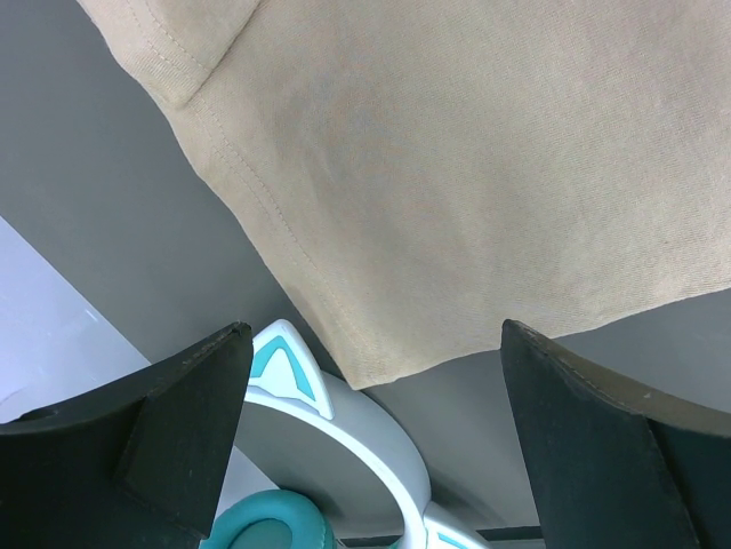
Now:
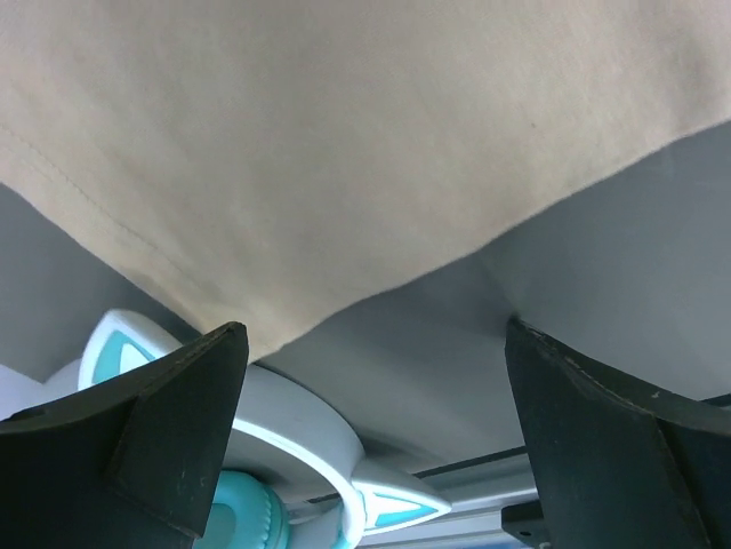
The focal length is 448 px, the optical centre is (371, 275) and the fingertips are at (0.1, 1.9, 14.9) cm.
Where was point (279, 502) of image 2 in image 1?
[331, 532]
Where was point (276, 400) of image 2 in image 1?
[377, 428]
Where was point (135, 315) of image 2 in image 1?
[292, 327]
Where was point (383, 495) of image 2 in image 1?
[444, 538]
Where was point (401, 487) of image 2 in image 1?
[466, 534]
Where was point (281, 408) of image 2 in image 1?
[380, 436]
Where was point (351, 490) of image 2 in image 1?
[420, 525]
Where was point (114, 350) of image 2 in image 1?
[269, 352]
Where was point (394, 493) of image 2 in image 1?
[459, 538]
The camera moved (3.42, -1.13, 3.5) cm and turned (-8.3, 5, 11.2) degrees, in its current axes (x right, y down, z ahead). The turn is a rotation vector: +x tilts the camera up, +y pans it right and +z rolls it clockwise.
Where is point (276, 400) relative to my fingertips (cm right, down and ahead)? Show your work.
In image 1: (377, 428)
Lens distortion: small
Without the rotation = (377, 428) rotated by (8.3, -5, -11.2) degrees = (361, 359)
Shift in x = 361 - 276 = 85 px
Pixels from centre = 361 - 371 = -10 px
Depth = (focal length * move right - pixels from centre * move ahead) / shift = (448 * 3.42 - (-10) * 3.5) / 85 = (1532.16 - (-35)) / 85 = 1567.16 / 85 = 18.4 cm
Right of the camera = (x - centre x) * depth / focal length = (276 - 371) * 18.4 / 448 = -3.9 cm
Down from the camera = (y - centre y) * depth / focal length = (400 - 275) * 18.4 / 448 = 5.1 cm
From the fingertips = (right, down, depth) - fingertips = (-3.9, 5.1, 18.4) - (0.1, 1.9, 14.9) = (-4.0, 3.2, 3.5) cm
Between the fingers? no
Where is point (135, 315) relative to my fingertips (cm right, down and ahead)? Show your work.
In image 1: (292, 327)
Lens distortion: small
Without the rotation = (292, 327) rotated by (8.3, -5, -11.2) degrees = (257, 281)
Shift in x = 257 - 135 = 122 px
Pixels from centre = 257 - 371 = -114 px
Depth = (focal length * move right - pixels from centre * move ahead) / shift = (448 * 3.42 - (-114) * 3.5) / 122 = (1532.16 - (-399)) / 122 = 1931.16 / 122 = 15.8 cm
Right of the camera = (x - centre x) * depth / focal length = (135 - 371) * 15.8 / 448 = -8.3 cm
Down from the camera = (y - centre y) * depth / focal length = (315 - 275) * 15.8 / 448 = 1.4 cm
From the fingertips = (right, down, depth) - fingertips = (-8.3, 1.4, 15.8) - (0.1, 1.9, 14.9) = (-8.4, -0.5, 0.9) cm
Between the fingers? no
